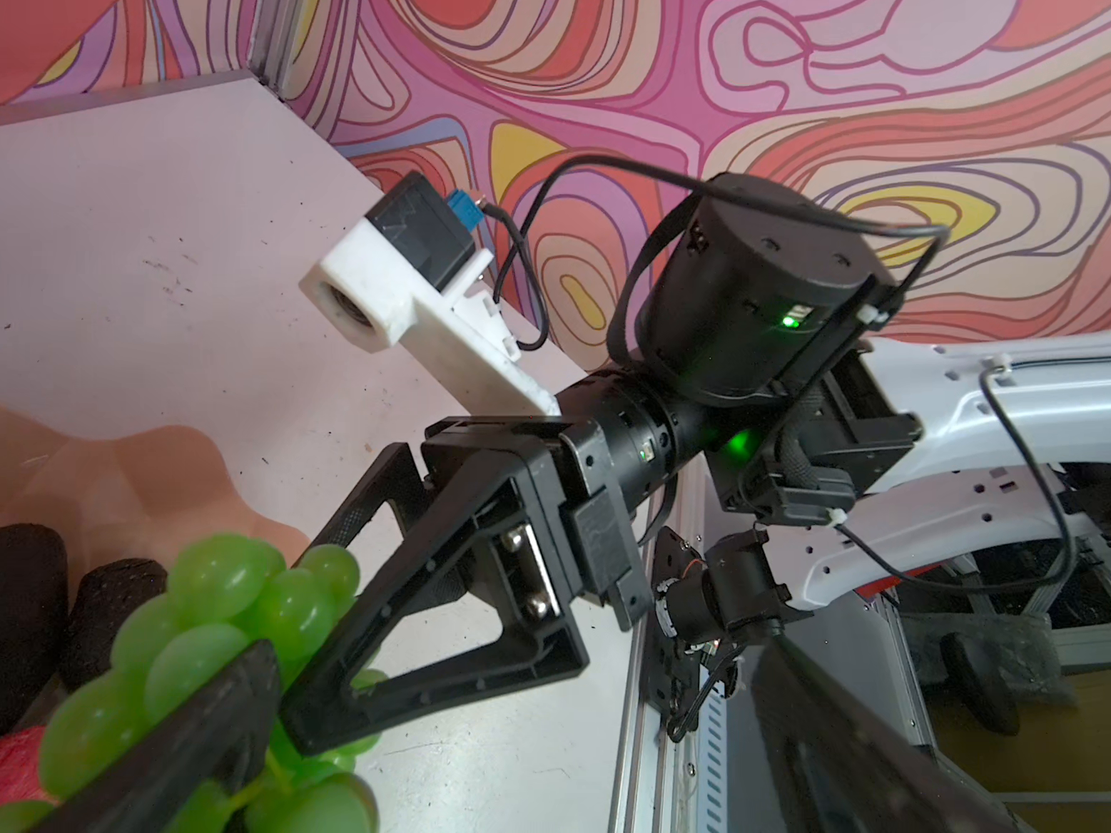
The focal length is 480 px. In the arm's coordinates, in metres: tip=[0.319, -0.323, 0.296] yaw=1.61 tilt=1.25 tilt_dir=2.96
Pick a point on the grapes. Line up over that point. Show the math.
Grapes: pixel (225, 621)
Where the gripper would land: (411, 715)
Error right in the image: about -0.051 m
Error up in the image: about 0.010 m
Image right, in the arm's axes = (cos(yaw), sin(yaw)) = (cos(1.61), sin(1.61)) = (-0.039, 0.999)
Image up, in the arm's axes = (-sin(yaw), cos(yaw)) = (-0.999, -0.039)
Move = error right * image right + error up * image up = -0.051 * (-0.039, 0.999) + 0.010 * (-0.999, -0.039) = (-0.008, -0.051) m
New position = tip + move = (0.319, -0.323) + (-0.008, -0.051) = (0.311, -0.374) m
Distance to move = sqrt((-0.008)^2 + (-0.051)^2) = 0.052 m
Already lined up (within 0.02 m)? 0.052 >= 0.02, so no
